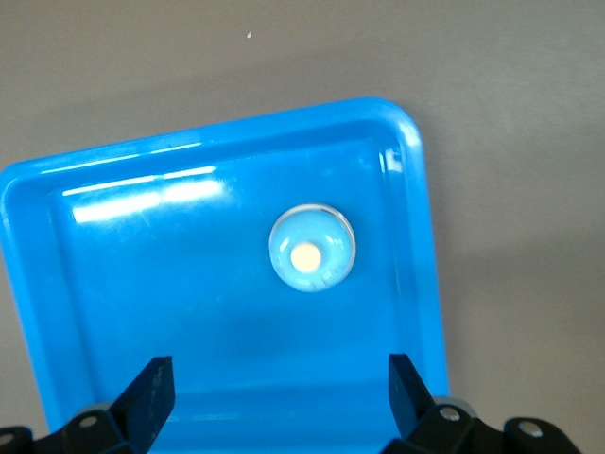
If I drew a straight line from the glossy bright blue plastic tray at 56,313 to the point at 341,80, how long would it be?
They're about 11.9 in apart.

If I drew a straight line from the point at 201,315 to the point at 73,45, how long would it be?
They're about 9.4 in apart.

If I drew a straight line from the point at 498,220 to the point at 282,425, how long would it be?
They're about 9.3 in apart.

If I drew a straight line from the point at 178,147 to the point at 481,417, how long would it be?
They're about 12.1 in apart.

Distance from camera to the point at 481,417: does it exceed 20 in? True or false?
False

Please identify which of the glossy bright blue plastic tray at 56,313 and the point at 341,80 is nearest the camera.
The point at 341,80 is the nearer one.

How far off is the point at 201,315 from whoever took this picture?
It's about 12.0 in away.

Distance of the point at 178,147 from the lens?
Looks like 10.0 in.

